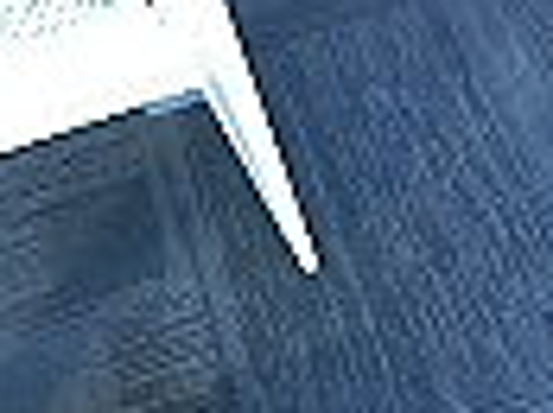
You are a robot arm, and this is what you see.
distance camera the point at (403,54)
(a) 87.9 cm (b) 252.7 cm (c) 149.0 cm (d) 51.8 cm
(a) 87.9 cm
The point at (479,378) is how far from the camera?
(a) 100.6 cm (b) 68.4 cm
(b) 68.4 cm
Could you estimate how far the point at (181,193) is from the camera?
(a) 158.3 cm (b) 86.4 cm (c) 47.2 cm
(b) 86.4 cm
Checking: how far is the point at (340,155) from the point at (257,212)?
(a) 9.2 cm (b) 15.1 cm
(b) 15.1 cm
Report the point-to-point distance between the point at (422,168) and the point at (403,54).
(a) 30.9 cm (b) 20.3 cm
(b) 20.3 cm
Depth reading at the point at (422,168)?
(a) 356.4 cm (b) 38.1 cm (c) 169.2 cm (d) 80.3 cm
(d) 80.3 cm
I want to know how far the point at (257,212) is from the camera.
(a) 175.3 cm (b) 82.4 cm (c) 38.7 cm
(b) 82.4 cm
What is the true 3D distance from the point at (435,66) to the point at (181,193)?
(a) 90.0 cm (b) 376.0 cm (c) 184.0 cm (d) 44.1 cm
(d) 44.1 cm
